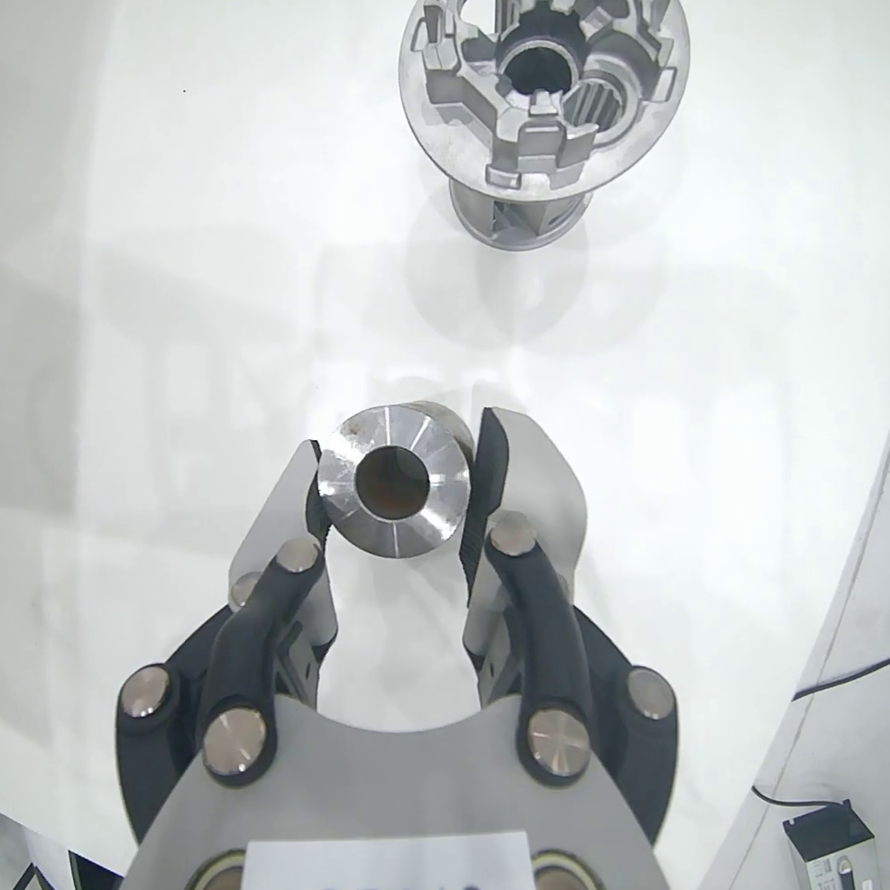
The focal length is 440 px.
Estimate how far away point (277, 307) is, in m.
0.155
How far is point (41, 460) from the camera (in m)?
0.179
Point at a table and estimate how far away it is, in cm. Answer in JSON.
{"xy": [169, 219], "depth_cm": 15.7}
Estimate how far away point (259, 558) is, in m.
0.087
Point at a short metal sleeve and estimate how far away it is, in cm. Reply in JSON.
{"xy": [394, 487], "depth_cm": 11.1}
